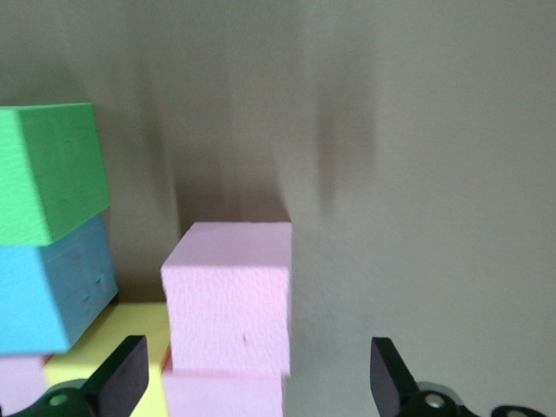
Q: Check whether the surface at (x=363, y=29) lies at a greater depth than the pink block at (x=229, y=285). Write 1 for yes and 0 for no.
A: 1
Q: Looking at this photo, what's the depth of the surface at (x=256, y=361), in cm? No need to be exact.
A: 18
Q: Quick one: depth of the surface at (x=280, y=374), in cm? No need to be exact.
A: 18
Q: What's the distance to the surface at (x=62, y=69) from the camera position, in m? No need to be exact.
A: 0.21
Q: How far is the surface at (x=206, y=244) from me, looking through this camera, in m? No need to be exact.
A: 0.19
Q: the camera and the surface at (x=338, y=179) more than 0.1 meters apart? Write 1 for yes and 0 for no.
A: 1
